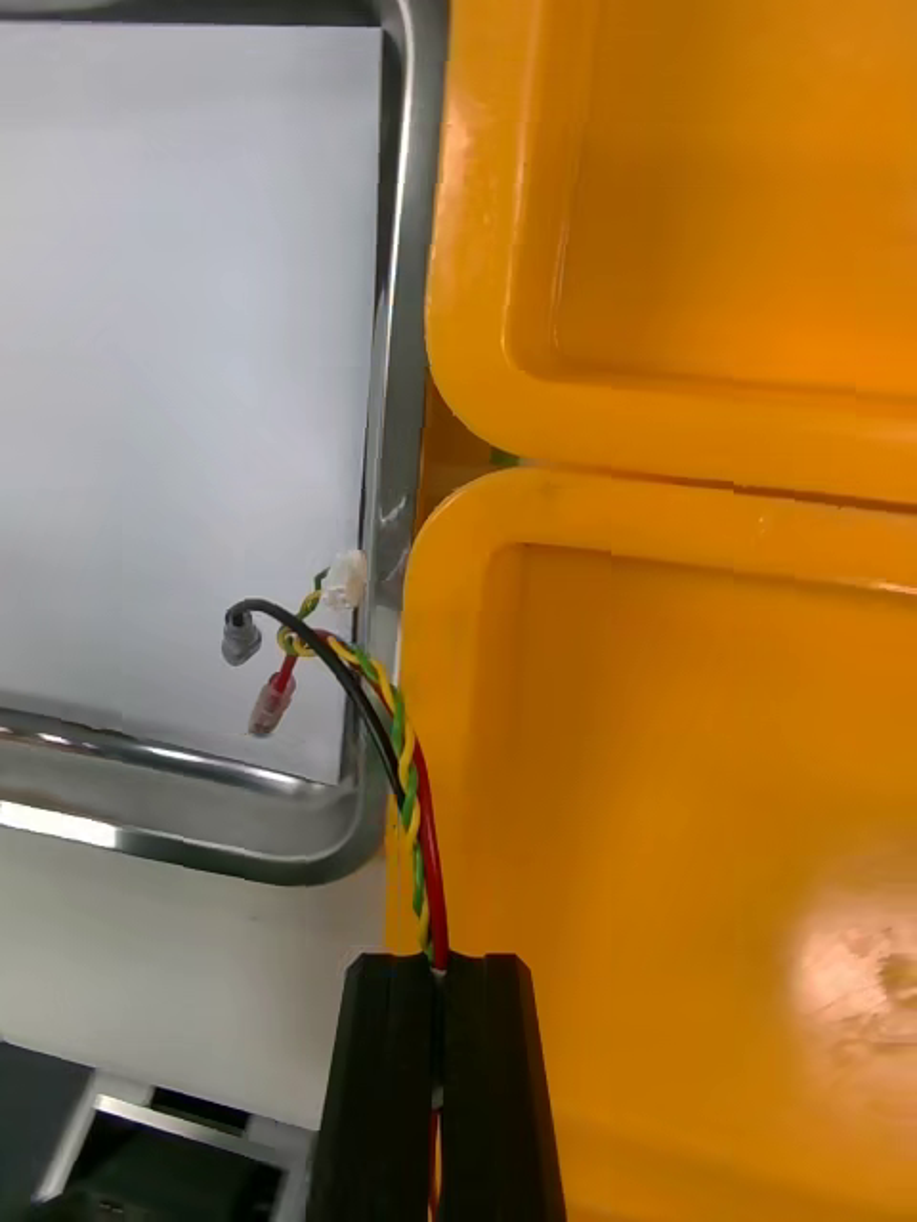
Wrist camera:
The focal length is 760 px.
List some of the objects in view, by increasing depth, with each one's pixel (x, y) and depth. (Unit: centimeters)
- yellow plastic tray: [675, 237]; 18.8 cm
- white paper sheet: [188, 214]; 20.8 cm
- yellow plastic tray: [669, 734]; 22.6 cm
- silver metal tray: [115, 791]; 24.9 cm

